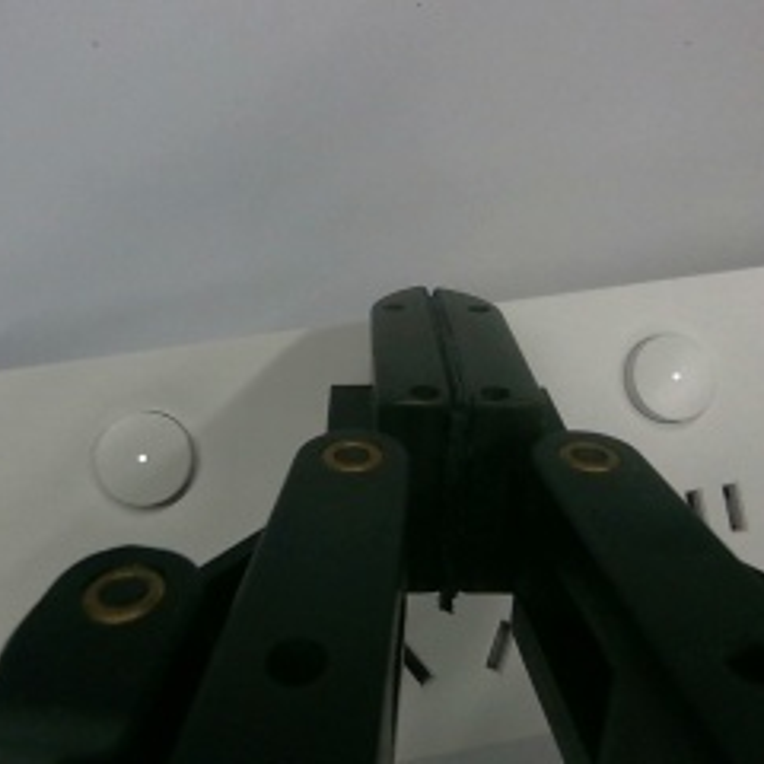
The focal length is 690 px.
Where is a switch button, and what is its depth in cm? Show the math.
Pixel: (144, 459)
Endpoints: (97, 459), (192, 459)
Apparent size = 192 - 97 = 95 px
Actual size ~ 1.4 cm
Distance from the camera = focal length * actual size / apparent size = 690 * 1.4 / 95 = 10.2 cm
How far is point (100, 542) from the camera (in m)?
0.104
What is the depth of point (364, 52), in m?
0.153
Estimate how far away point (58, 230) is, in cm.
14.2
